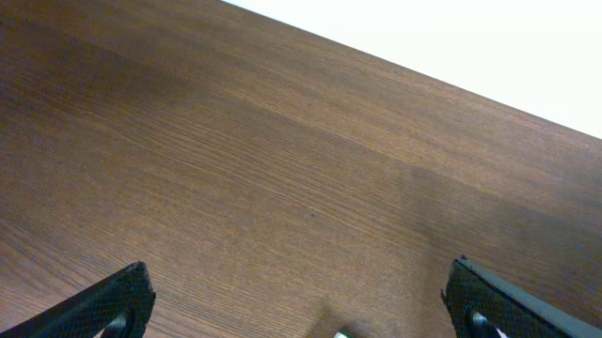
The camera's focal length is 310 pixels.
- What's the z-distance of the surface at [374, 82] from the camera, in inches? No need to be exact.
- Close to 17 in.
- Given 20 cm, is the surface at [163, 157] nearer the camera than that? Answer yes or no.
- no
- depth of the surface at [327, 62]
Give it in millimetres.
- About 434 mm.
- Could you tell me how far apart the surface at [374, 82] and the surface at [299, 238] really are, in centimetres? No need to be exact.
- Best guess: 24 cm.
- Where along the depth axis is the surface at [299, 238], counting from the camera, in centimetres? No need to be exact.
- Around 34 cm.
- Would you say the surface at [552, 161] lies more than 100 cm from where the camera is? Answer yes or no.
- no
